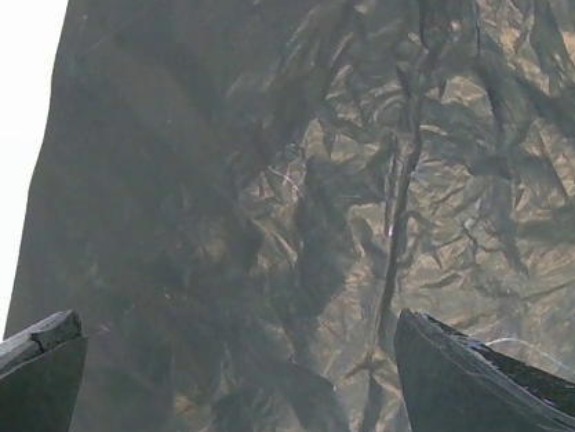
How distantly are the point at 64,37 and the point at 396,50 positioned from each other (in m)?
0.24

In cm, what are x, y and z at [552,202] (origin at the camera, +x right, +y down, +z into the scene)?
(17.4, -0.8, 37.1)

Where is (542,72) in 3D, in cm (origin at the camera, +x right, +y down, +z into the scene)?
(16.9, -9.4, 38.0)

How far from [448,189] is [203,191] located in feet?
0.55

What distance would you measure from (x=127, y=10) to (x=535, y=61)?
11.16 inches

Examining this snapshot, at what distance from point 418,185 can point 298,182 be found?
0.08 m

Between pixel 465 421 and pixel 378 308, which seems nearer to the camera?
pixel 465 421

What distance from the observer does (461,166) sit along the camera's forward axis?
375 mm

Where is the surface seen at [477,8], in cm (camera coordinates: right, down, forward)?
(12.7, -13.8, 38.4)

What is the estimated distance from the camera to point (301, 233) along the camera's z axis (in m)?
0.37

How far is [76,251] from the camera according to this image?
37.3 cm

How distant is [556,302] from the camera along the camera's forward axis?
36.3 centimetres

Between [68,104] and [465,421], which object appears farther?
[68,104]

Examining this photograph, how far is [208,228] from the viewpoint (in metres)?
0.37

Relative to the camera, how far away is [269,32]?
0.39 meters

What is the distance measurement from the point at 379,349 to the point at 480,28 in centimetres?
22.5

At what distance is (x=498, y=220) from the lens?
1.216 ft

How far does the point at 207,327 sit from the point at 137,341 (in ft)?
0.17

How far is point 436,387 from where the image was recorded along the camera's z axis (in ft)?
0.40

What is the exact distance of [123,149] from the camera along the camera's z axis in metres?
0.38
